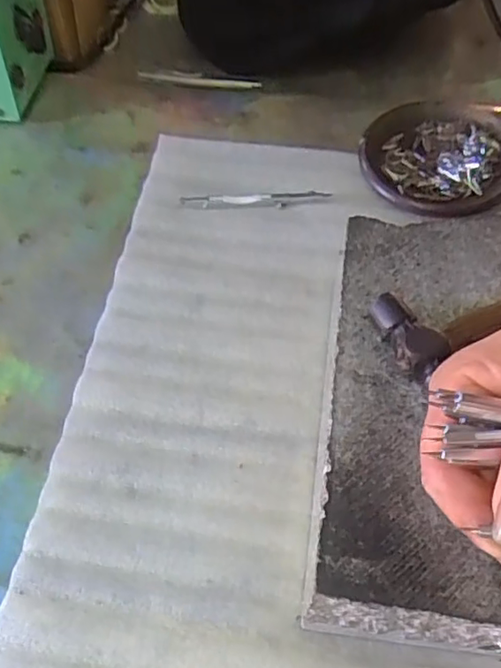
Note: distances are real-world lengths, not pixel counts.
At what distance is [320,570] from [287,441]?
0.11 metres

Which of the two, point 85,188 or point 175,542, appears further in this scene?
point 85,188

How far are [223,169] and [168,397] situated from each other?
203 millimetres

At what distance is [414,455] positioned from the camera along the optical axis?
0.890 feet

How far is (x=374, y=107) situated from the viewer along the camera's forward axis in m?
0.53

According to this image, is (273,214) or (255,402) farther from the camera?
(273,214)

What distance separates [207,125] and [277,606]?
385 mm

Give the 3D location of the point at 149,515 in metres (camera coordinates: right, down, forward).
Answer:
(-0.058, 0.104, 0.310)

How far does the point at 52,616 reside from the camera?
0.28 m

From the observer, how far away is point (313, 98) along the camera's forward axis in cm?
52.1

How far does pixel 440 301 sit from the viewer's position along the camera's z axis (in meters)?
0.33

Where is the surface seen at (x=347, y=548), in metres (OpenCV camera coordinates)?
(0.045, 0.098, 0.244)

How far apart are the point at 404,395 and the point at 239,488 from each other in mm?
106

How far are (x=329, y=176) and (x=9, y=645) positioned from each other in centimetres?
38.3

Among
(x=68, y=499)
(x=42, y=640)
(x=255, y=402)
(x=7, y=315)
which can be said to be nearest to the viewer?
(x=42, y=640)

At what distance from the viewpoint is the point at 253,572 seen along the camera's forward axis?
291 millimetres

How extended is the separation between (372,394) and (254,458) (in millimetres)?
83

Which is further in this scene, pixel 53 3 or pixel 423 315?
pixel 53 3

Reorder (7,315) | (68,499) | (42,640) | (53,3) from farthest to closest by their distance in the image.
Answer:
1. (53,3)
2. (7,315)
3. (68,499)
4. (42,640)

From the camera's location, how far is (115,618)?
0.28 meters

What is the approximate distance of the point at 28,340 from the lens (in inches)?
15.45

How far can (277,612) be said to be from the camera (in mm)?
278

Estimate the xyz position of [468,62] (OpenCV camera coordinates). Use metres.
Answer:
(0.202, -0.238, 0.605)
